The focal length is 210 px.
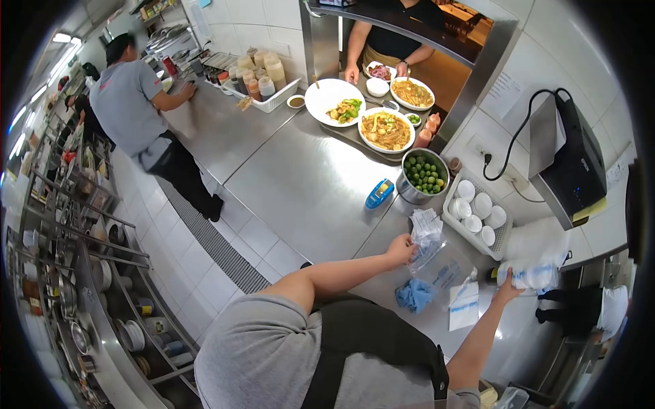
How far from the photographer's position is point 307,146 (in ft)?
2.669

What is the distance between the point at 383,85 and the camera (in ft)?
2.770

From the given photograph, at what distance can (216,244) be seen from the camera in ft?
5.171

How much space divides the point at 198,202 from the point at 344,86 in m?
1.405

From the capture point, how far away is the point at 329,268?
44.8cm

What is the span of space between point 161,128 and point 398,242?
113.3cm

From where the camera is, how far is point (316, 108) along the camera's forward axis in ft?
2.640

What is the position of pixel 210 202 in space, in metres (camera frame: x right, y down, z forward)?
(-0.891, -0.065, 1.490)

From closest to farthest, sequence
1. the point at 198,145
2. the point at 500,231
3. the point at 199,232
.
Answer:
the point at 500,231, the point at 198,145, the point at 199,232

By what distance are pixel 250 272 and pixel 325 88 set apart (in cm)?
135.9

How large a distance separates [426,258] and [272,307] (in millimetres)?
496

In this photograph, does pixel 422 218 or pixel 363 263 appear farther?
pixel 422 218

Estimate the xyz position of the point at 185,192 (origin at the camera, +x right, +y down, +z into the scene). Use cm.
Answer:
(-111.3, -14.1, 143.8)

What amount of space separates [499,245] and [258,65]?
1.256 metres

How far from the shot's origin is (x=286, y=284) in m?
0.377

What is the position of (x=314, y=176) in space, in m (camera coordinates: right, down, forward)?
(-0.034, -0.128, 0.791)

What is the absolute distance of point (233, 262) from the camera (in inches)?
60.46

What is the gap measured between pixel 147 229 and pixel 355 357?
2.361 metres

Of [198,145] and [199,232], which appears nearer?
[198,145]

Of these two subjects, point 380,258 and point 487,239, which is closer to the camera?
point 380,258

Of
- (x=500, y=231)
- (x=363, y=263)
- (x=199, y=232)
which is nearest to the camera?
(x=363, y=263)

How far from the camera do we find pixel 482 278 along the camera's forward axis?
60.1cm

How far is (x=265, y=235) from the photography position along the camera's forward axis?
1.510 meters
